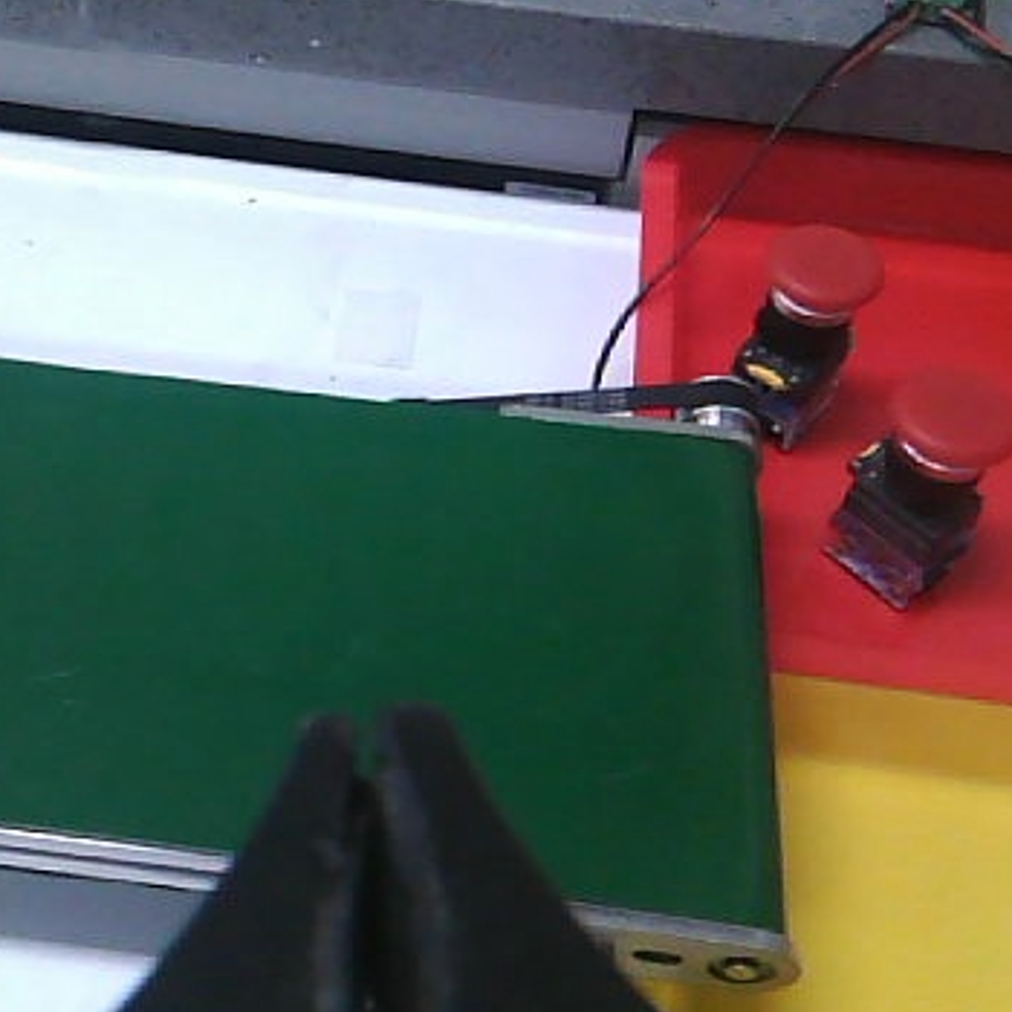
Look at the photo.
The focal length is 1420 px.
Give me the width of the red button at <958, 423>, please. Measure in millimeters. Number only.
36
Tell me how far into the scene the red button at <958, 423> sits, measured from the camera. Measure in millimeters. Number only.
423
